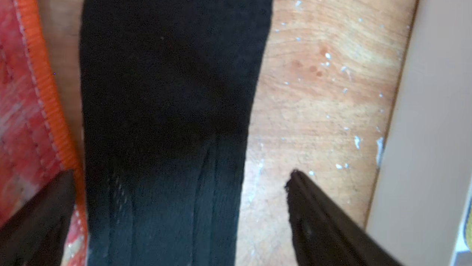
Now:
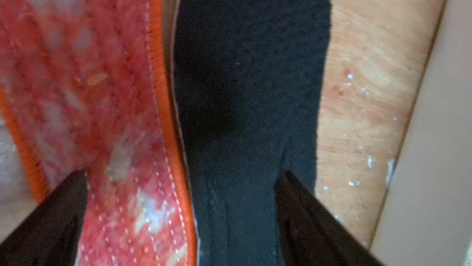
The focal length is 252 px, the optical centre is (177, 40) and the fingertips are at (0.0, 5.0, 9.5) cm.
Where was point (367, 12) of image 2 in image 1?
out of view
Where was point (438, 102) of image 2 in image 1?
[423, 75]
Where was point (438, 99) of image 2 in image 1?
[424, 74]
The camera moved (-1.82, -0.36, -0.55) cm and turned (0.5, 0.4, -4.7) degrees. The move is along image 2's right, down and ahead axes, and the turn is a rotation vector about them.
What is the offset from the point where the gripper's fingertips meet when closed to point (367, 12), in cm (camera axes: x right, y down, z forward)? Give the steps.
In image 1: out of view, so can't triangulate
Depth by eye ≈ 14.1 cm
Right of the camera = (x - centre x) · depth / focal length = (367 - 177) · 14.1 / 252 = 10.6 cm
Down from the camera = (y - centre y) · depth / focal length = (12 - 40) · 14.1 / 252 = -1.6 cm
From the fingertips = (right, down, depth) - fingertips = (10.6, -1.6, 14.1) - (0.0, 5.0, 9.5) = (10.6, -6.6, 4.6) cm
Is that point where the fingertips would close? no
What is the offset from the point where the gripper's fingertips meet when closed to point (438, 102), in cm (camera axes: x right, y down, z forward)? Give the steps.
In image 1: (423, 75)
Lens distortion: small
Corrected for the turn = (423, 75) rotated by (-0.5, -0.4, 4.7) degrees = (416, 97)
Disparity in x = 416 - 438 = -22 px
Pixels from centre = 416 - 177 = 239 px
Depth = (focal length · move right - pixels from centre · move ahead) / disparity = (252 · (-1.82) - 239 · (-0.55)) / (-22) = (-458.64 - (-131.45)) / (-22) = -327.19 / (-22) = 14.9 cm
Right of the camera ≈ 15.5 cm
Down from the camera ≈ 3.5 cm
From the fingertips = (right, down, depth) - fingertips = (15.5, 3.5, 14.9) - (0.0, 5.0, 9.5) = (15.5, -1.5, 5.4) cm
Is that point where the fingertips would close? no
